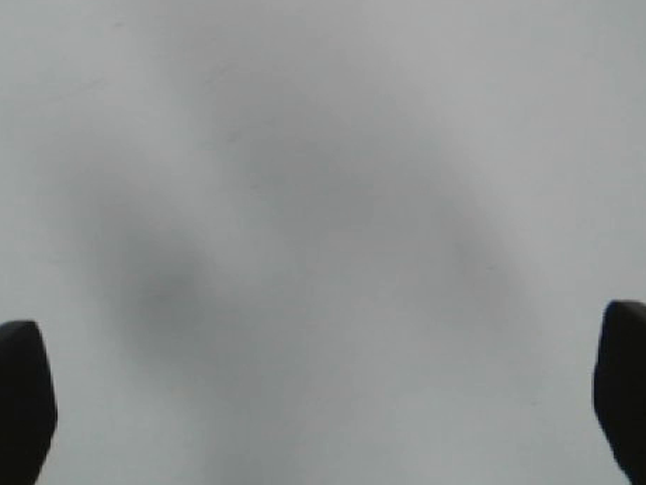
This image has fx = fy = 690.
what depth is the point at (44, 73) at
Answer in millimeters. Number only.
281
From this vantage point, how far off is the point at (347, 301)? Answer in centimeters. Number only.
29.1
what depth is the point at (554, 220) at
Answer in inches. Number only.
11.9
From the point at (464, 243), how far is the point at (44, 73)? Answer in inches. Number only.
7.4
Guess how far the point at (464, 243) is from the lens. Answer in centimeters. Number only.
29.7
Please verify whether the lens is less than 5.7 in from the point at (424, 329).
No
